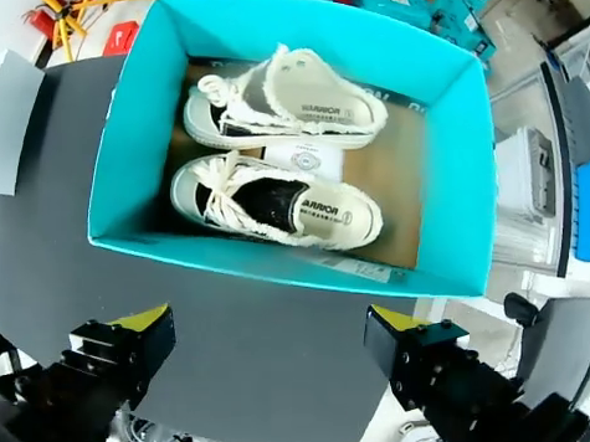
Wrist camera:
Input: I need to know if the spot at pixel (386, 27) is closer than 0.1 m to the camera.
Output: nope
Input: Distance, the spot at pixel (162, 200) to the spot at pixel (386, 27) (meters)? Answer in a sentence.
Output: As the crow flies, the spot at pixel (162, 200) to the spot at pixel (386, 27) is 0.362 m.
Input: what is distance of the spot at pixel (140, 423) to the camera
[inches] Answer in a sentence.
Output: Along the camera's viewing axis, the spot at pixel (140, 423) is 30.9 in out.
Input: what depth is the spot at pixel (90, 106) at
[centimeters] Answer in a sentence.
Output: The camera is separated from the spot at pixel (90, 106) by 32.5 cm.
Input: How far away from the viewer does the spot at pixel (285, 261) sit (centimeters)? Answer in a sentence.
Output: Along the camera's viewing axis, the spot at pixel (285, 261) is 24.9 cm out.
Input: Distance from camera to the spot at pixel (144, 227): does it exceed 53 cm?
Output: nope
